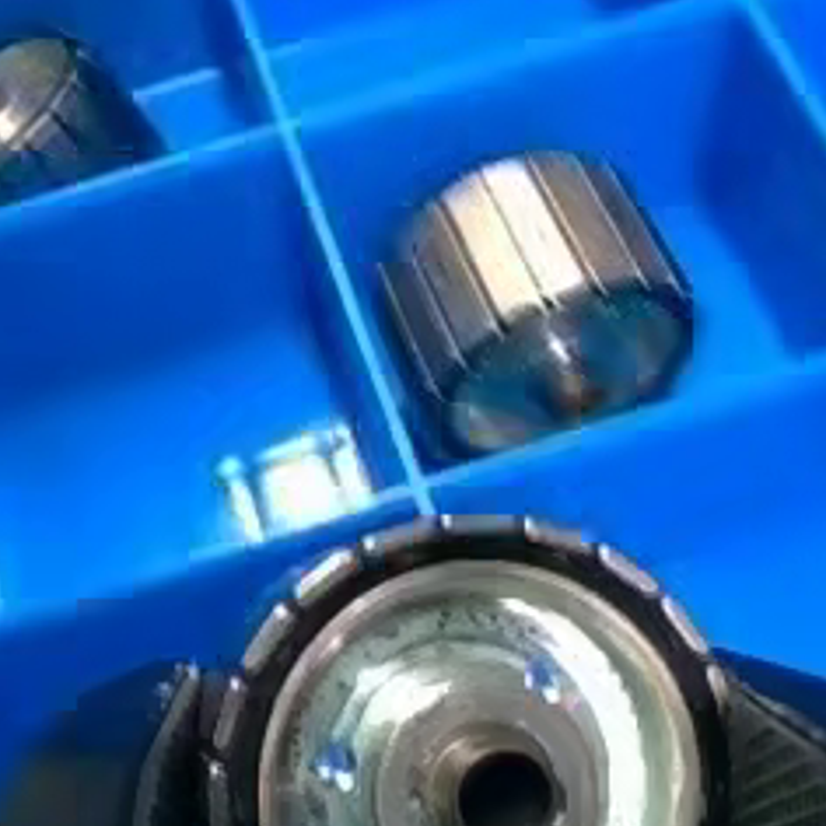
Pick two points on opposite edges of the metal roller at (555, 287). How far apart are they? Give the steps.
Physical span ~ 3.0 cm
Edges: (406, 349), (662, 244)
Apparent span = sqrt((662 - 406)**2 + (349 - 244)**2) = 277 px
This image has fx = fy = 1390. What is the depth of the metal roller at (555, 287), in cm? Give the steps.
Distance from the camera = focal length * physical span / apparent span = 1390 * 3.0 / 277 = 15.1 cm
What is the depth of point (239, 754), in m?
0.092
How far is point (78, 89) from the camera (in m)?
0.170
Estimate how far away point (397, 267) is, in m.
0.157
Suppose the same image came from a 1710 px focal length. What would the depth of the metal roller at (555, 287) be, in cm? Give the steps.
Distance from the camera = focal length * physical span / apparent span = 1710 * 3.0 / 277 = 18.5 cm
